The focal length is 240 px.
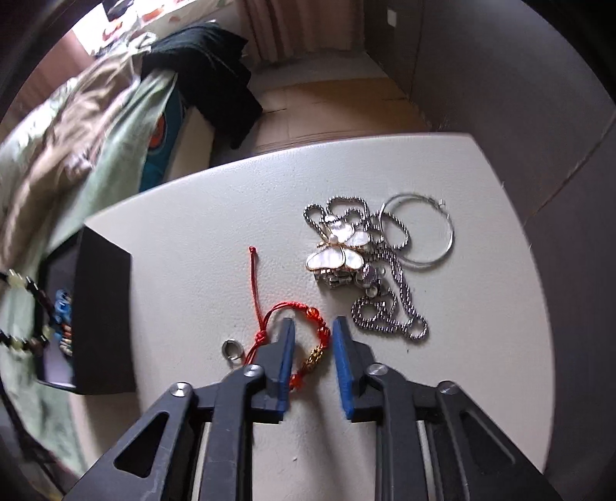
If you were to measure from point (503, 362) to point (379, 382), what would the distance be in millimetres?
104

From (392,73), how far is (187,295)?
50.70 inches

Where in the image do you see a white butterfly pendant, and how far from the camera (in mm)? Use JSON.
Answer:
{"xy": [339, 246], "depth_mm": 132}

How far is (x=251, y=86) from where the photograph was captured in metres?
0.970

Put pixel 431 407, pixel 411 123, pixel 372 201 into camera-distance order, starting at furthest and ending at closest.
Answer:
pixel 411 123 → pixel 372 201 → pixel 431 407

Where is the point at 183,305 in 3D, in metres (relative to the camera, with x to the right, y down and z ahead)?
(-0.087, 0.027, 0.142)

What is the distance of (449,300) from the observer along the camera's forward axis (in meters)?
0.122

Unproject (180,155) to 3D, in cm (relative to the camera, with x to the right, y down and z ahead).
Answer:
(-32.5, -27.1, 48.0)

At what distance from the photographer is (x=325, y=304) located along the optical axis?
5.22 inches

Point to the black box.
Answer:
(100,308)

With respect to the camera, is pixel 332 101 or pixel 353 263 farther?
pixel 332 101

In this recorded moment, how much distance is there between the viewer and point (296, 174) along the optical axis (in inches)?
6.49

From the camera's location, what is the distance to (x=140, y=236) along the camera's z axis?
167mm

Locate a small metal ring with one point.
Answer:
[231, 350]

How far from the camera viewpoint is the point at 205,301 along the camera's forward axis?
14.2 centimetres

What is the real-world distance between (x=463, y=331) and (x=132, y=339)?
229 mm

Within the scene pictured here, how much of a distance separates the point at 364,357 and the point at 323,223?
0.278 ft

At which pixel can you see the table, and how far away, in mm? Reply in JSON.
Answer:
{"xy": [192, 239], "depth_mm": 158}

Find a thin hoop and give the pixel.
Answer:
(419,231)

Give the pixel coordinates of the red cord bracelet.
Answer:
[319, 342]

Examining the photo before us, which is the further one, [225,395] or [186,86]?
[186,86]

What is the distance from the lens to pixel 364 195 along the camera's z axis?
0.498ft

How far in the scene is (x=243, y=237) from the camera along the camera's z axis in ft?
0.502
